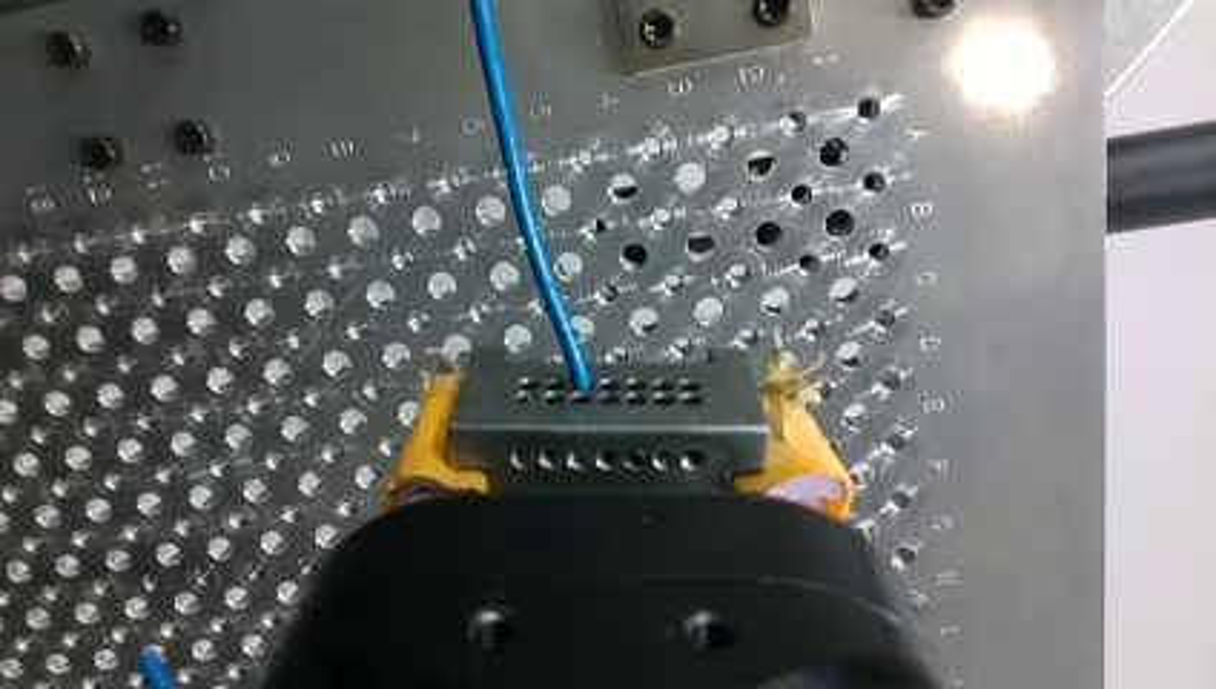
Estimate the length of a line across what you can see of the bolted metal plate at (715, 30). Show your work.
Real size ≈ 5.6 cm
Opposite edges: (618, 37), (807, 37)
Size in the image = 807 - 618 = 189 px
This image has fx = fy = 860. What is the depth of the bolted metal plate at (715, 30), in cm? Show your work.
Depth = focal length × real size / size in the image = 860 × 5.6 / 189 = 25.5 cm
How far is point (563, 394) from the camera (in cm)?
12.1
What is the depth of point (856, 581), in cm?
8.0
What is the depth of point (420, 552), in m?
0.08
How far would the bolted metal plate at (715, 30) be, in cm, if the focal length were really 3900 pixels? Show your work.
Depth = focal length × real size / size in the image = 3900 × 5.6 / 189 = 115.6 cm
